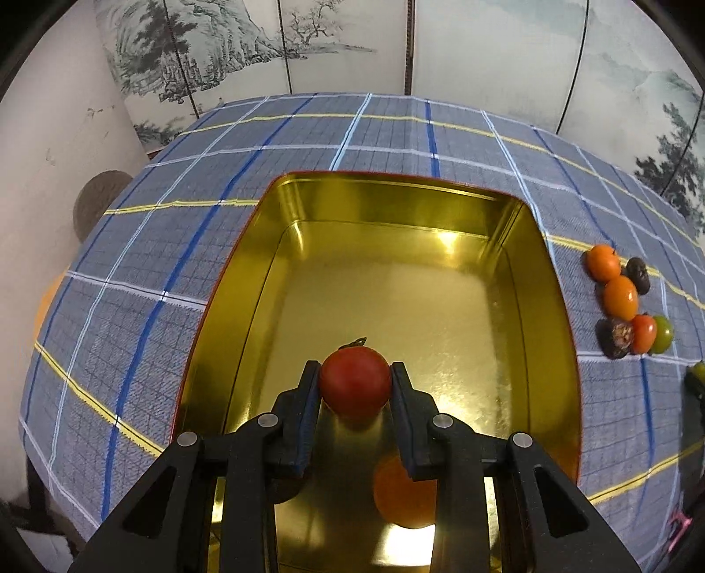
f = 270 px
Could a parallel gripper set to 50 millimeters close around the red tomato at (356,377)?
yes

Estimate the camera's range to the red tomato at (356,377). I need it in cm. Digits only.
10.2

